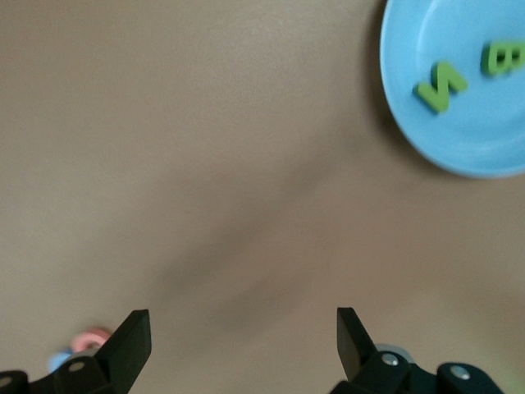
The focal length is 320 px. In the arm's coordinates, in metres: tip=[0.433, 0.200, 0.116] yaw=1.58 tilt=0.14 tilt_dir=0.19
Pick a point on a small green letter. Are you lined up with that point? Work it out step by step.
Small green letter: at (445, 77)
Spot straight below the gripper: (247, 231)
Error right in the picture ≈ 0.160 m
Error up in the picture ≈ 0.127 m
Picture right, in the arm's axes = (cos(yaw), sin(yaw)) = (cos(1.58), sin(1.58)) = (-0.009, 1.000)
Picture up, in the arm's axes = (-sin(yaw), cos(yaw)) = (-1.000, -0.009)
Move = error right × picture right + error up × picture up = 0.160 × (-0.009, 1.000) + 0.127 × (-1.000, -0.009) = (-0.128, 0.159) m
Target = tip + move = (0.433, 0.200) + (-0.128, 0.159) = (0.305, 0.359) m
Length of the move = √((-0.128)² + 0.159²) = 0.204 m
Lined up (within 0.02 m)? 0.204 ≥ 0.02, so no
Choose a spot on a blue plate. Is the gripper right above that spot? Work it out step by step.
Blue plate: at (477, 139)
Spot straight below the gripper: (247, 231)
Error right in the picture ≈ 0.198 m
Error up in the picture ≈ 0.077 m
Picture right, in the arm's axes = (cos(yaw), sin(yaw)) = (cos(1.58), sin(1.58)) = (-0.009, 1.000)
Picture up, in the arm's axes = (-sin(yaw), cos(yaw)) = (-1.000, -0.009)
Move = error right × picture right + error up × picture up = 0.198 × (-0.009, 1.000) + 0.077 × (-1.000, -0.009) = (-0.079, 0.197) m
Target = tip + move = (0.433, 0.200) + (-0.079, 0.197) = (0.354, 0.397) m
Length of the move = √((-0.079)² + 0.197²) = 0.212 m
Lined up (within 0.02 m)? 0.212 ≥ 0.02, so no
